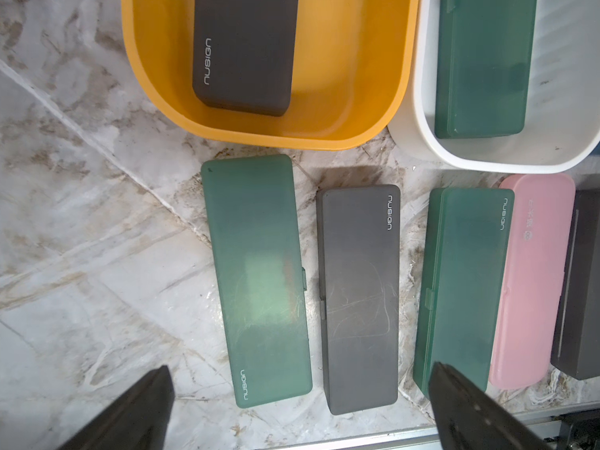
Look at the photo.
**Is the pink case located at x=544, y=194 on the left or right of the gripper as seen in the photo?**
right

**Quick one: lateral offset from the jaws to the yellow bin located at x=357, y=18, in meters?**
Something like 0.044 m right.

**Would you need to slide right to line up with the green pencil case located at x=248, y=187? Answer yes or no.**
no

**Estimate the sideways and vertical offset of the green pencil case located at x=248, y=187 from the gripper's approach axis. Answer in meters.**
Move the gripper 0.040 m left and 0.023 m up.

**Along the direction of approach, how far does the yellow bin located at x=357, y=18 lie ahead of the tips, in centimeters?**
19.8 cm forward.

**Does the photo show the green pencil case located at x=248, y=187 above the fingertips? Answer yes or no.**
Yes.

